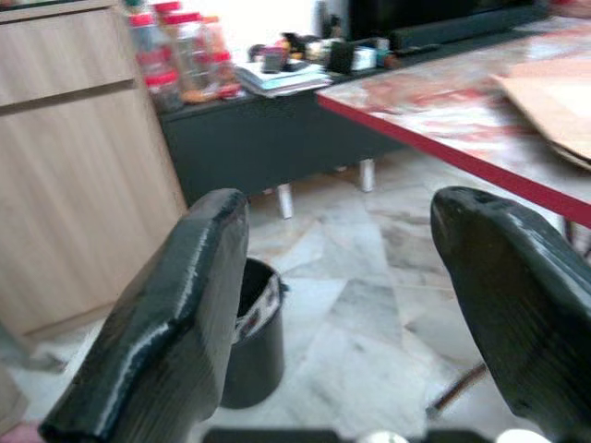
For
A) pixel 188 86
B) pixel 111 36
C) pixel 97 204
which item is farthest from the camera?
pixel 188 86

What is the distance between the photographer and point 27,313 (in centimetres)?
104.7

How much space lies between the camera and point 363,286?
1174mm

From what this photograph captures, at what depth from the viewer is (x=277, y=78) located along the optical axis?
113.5cm

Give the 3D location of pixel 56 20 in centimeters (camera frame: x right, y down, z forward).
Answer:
(-48.2, -39.9, 77.4)

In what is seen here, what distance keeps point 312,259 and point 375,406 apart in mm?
550

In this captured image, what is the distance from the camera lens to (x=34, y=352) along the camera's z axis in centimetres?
113.7

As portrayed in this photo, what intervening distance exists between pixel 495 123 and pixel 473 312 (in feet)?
1.18

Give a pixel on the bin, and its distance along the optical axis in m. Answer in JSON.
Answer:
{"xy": [251, 341], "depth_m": 0.785}

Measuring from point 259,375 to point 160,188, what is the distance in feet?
1.79

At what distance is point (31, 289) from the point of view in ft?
3.34

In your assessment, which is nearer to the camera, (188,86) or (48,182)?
(48,182)

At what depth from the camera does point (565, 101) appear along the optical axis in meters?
0.36

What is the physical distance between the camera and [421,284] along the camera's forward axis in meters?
1.15

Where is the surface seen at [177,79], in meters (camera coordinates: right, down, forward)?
(-0.349, -0.413, 1.140)

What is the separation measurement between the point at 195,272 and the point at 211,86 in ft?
4.04

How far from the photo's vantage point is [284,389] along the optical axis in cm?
92.2

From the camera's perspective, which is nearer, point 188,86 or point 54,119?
point 54,119
